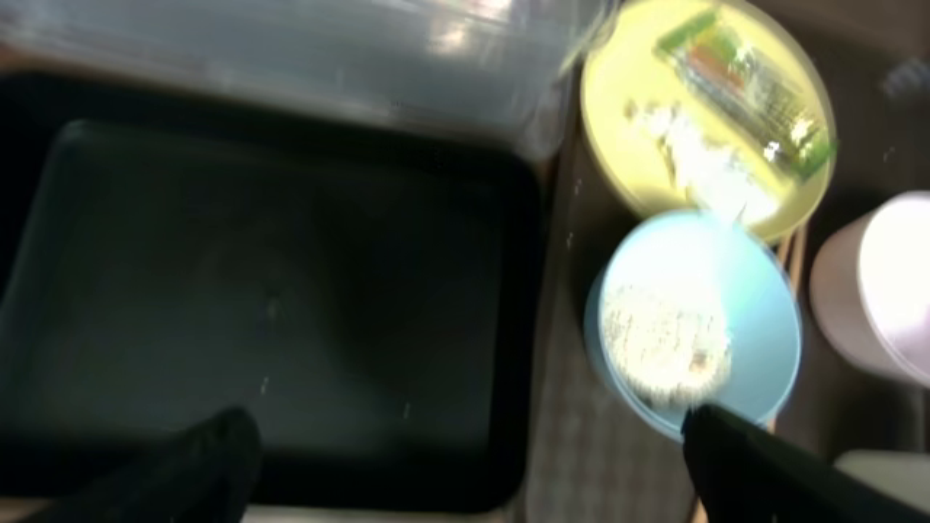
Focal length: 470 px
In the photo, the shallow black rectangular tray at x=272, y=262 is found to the left of the gripper.
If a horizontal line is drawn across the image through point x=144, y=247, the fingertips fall below it.
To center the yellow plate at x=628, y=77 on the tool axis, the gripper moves 110 mm to the right and 44 mm up.
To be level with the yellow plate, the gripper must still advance 277 mm.
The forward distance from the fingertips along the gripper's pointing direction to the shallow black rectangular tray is 160 mm.
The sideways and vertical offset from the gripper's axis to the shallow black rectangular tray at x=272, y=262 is 107 mm to the left and 41 mm down.
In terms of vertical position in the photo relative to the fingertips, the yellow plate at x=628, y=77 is further up.
